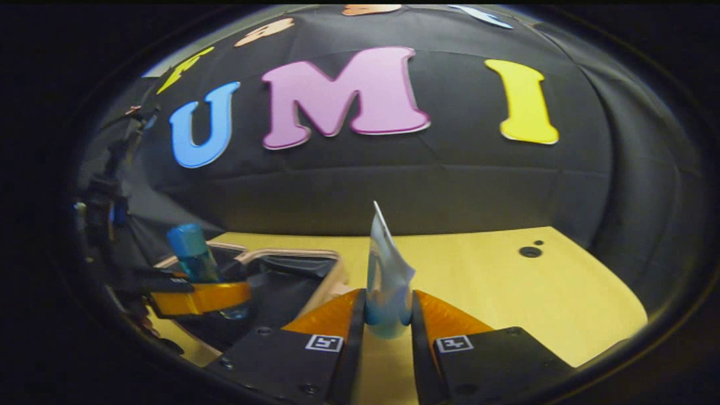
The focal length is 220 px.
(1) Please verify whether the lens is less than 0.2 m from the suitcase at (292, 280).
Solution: no
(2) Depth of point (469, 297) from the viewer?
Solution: Looks like 0.259 m.
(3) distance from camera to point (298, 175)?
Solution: 0.478 m or so.
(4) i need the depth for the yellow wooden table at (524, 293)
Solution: Around 0.224 m.
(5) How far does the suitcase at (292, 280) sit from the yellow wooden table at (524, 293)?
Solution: Roughly 0.413 m.
